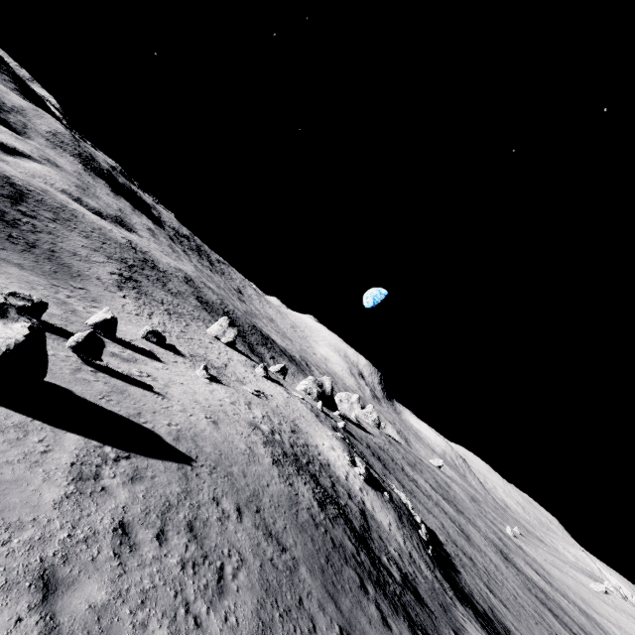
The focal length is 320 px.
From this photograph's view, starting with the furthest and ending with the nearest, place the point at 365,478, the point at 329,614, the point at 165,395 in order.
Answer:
1. the point at 365,478
2. the point at 165,395
3. the point at 329,614

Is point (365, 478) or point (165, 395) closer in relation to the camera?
point (165, 395)

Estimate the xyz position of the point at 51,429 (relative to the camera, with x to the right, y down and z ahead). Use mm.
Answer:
(-8056, 3376, 9602)

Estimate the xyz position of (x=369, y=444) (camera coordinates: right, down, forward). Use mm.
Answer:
(11238, 27507, 68500)

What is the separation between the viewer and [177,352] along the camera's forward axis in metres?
36.6

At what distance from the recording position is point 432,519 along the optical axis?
169 ft

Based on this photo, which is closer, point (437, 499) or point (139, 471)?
point (139, 471)

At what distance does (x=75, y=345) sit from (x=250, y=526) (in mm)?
12217

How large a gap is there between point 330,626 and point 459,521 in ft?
250

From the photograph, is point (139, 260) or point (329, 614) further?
point (139, 260)

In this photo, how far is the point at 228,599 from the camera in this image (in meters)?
7.96

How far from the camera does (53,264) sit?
3912 centimetres

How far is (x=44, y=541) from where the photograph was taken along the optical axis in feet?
21.0

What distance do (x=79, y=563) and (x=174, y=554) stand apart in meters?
2.35

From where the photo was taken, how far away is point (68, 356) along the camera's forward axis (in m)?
16.3

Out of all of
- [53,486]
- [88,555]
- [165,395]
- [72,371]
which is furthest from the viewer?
[165,395]

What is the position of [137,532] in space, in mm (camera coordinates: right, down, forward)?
(-4555, 5434, 8031)

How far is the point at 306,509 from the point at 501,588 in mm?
48592

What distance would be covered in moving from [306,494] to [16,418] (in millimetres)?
14489

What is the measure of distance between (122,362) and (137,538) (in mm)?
16066

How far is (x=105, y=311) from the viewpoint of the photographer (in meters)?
26.8

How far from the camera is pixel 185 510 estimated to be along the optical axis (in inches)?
394

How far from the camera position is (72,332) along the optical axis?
2209 centimetres
